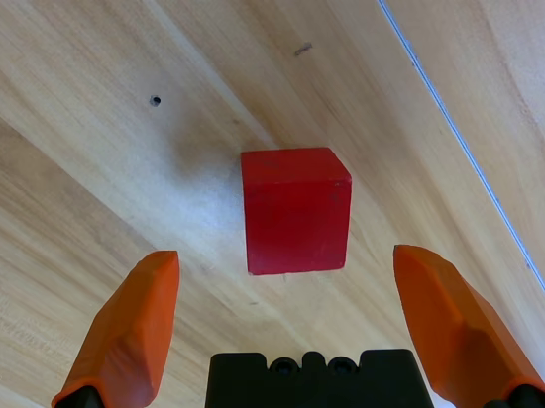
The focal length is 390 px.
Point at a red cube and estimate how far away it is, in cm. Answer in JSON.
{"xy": [295, 208], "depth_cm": 14.4}
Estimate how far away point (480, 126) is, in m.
0.18
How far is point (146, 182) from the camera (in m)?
0.18
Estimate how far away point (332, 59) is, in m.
0.16
